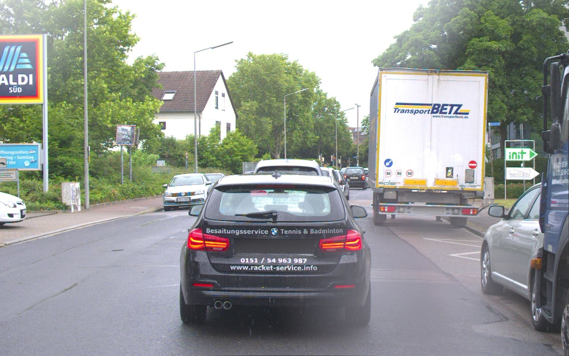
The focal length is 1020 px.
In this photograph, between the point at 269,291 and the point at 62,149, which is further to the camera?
the point at 62,149

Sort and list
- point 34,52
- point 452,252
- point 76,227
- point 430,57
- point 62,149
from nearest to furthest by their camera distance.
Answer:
point 452,252 → point 76,227 → point 34,52 → point 62,149 → point 430,57

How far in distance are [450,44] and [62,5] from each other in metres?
20.0

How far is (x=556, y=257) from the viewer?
8.07 metres

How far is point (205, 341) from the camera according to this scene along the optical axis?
8.57 meters

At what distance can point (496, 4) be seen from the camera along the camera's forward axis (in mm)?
53457

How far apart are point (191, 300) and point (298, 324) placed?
116 cm

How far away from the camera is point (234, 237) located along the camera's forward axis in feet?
28.2

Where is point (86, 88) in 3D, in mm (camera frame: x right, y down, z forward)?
(-8920, -3883, 46169)

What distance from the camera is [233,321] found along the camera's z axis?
370 inches

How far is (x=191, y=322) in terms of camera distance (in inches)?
354

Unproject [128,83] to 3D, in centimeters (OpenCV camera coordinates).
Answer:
(-838, -491, 5512)

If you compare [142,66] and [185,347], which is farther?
[142,66]

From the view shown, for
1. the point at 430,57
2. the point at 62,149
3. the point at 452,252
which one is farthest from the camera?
the point at 430,57

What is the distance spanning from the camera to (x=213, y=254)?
8.62 m

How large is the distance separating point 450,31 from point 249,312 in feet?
151

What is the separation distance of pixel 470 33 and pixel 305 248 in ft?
149

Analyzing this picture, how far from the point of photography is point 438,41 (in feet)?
173

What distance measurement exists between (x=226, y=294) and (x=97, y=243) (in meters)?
12.9

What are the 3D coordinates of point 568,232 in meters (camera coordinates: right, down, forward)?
(2.14, 0.43, 7.61)

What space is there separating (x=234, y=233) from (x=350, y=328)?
4.27 ft

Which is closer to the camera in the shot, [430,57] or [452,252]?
[452,252]

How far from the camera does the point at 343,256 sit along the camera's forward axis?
28.4ft
